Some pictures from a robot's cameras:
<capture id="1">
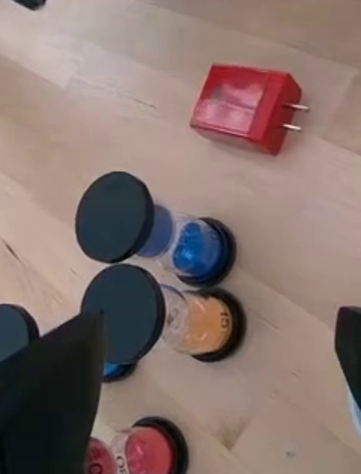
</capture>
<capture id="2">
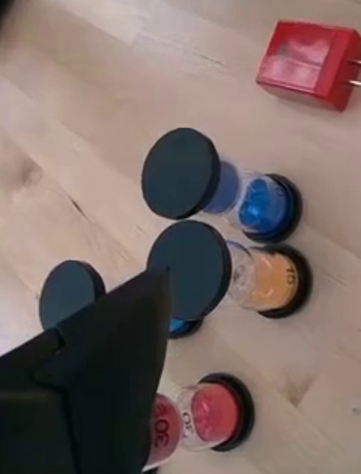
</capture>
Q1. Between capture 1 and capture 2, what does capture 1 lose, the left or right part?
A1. left

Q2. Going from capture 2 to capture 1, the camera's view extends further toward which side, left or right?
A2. right

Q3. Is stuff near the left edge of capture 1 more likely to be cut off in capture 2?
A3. no

